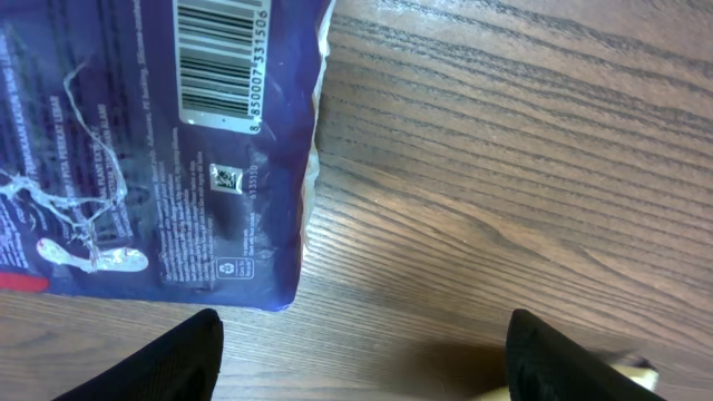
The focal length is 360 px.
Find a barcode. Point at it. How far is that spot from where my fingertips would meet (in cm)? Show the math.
Where the fingertips would meet: at (354, 329), depth: about 9.5 cm
Barcode: at (221, 26), depth: about 7.4 cm
Forward = object depth - fingertip depth = 7.4 - 9.5 = -2.1 cm
Right of the fingertips: about -2.7 cm
Down from the fingertips: about -7.0 cm
Straight-line distance = sqrt(forward^2 + right^2 + down^2) = sqrt((-2.1)^2 + (-2.7)^2 + (-7.0)^2) = 7.8 cm
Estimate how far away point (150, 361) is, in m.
0.066
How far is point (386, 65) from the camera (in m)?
0.138
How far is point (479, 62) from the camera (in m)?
0.141
